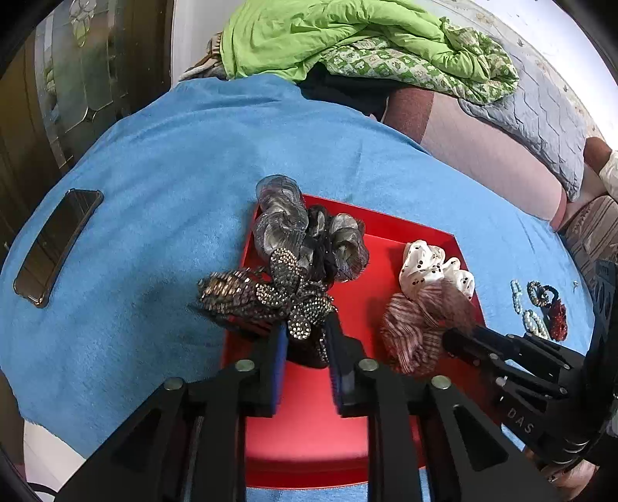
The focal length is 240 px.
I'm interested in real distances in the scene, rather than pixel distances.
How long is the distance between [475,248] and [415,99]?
417 millimetres

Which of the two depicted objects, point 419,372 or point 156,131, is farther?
point 156,131

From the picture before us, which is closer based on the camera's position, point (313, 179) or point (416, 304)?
point (416, 304)

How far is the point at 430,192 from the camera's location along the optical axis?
367 millimetres

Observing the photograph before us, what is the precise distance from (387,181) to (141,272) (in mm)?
347

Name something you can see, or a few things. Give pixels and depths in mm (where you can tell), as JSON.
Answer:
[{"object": "plaid red-and-white scrunchie", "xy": [420, 328], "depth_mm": 166}, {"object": "red tray", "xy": [309, 432], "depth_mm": 129}, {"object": "rhinestone butterfly hair clip", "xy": [270, 297], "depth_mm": 116}, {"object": "grey organza scrunchie", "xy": [304, 231], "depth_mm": 177}, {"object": "dark phone", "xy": [58, 243]}, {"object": "white cherry-print scrunchie", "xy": [432, 266], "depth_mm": 209}]

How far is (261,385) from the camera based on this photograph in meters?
0.069

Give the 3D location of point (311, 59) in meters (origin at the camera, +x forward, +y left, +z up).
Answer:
(0.451, -0.012, 0.510)

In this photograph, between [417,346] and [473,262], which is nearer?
[417,346]

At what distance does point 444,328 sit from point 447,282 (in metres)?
0.042

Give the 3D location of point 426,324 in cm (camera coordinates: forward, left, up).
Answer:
(16.7, -9.5, -5.3)

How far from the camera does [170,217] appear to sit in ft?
0.693

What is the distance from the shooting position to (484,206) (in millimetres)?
416

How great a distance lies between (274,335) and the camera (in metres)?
0.095

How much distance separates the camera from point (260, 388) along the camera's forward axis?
2.69 inches

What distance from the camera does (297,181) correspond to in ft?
0.944

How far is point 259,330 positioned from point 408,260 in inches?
6.43

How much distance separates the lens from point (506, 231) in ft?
1.252
